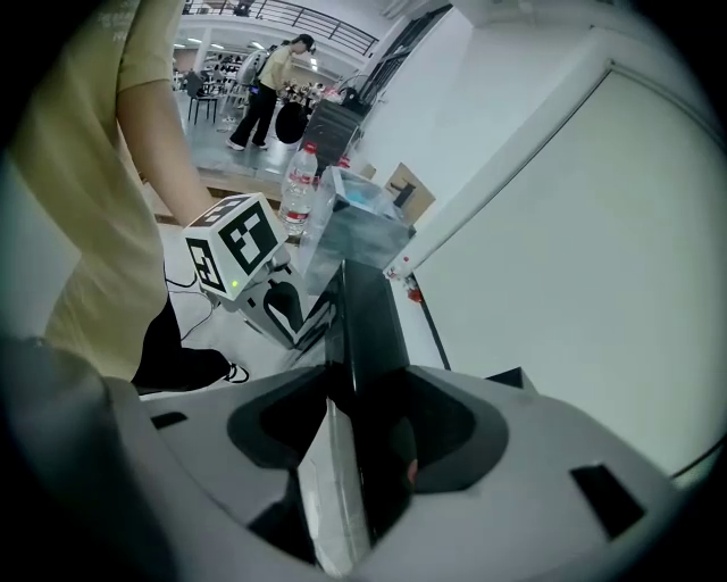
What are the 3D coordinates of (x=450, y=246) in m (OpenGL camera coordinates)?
(0.546, 0.248, -1.048)

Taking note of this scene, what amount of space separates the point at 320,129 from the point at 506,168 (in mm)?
1734

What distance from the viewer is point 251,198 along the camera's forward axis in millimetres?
129

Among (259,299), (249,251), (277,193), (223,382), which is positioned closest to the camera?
(249,251)

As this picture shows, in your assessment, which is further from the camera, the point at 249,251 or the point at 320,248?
the point at 320,248

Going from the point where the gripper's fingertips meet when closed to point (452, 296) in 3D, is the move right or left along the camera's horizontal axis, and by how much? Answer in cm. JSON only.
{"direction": "right", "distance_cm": 53.8}

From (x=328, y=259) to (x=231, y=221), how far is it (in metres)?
0.928

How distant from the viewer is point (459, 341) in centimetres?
91.0

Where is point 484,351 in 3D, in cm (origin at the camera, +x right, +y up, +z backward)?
(62.3, -35.9, -77.4)

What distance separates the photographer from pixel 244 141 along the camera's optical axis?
1.504m

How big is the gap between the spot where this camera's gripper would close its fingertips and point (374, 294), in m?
0.048

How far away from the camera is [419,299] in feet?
4.211

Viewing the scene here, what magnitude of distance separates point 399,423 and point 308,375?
0.192 feet

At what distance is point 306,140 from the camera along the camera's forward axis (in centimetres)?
143.5

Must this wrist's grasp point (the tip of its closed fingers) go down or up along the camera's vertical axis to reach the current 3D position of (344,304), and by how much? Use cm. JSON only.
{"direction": "up", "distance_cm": 4.1}

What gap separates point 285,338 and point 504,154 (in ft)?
3.799

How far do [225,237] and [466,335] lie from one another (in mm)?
1080

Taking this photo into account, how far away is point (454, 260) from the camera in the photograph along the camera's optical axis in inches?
39.71

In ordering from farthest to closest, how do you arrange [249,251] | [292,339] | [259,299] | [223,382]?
1. [223,382]
2. [292,339]
3. [259,299]
4. [249,251]

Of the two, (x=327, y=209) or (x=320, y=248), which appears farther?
(x=320, y=248)

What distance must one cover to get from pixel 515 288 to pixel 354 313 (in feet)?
3.086

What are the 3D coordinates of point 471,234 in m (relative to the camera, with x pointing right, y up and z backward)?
(0.632, 0.297, -0.921)

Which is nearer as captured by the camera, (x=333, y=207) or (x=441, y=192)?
(x=333, y=207)

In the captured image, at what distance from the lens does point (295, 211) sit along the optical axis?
4.062 ft

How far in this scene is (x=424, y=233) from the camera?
3.283ft

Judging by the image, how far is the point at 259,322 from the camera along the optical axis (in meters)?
0.189

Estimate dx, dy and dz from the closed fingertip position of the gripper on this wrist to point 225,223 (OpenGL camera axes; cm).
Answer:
(-10.6, 10.2, -0.4)
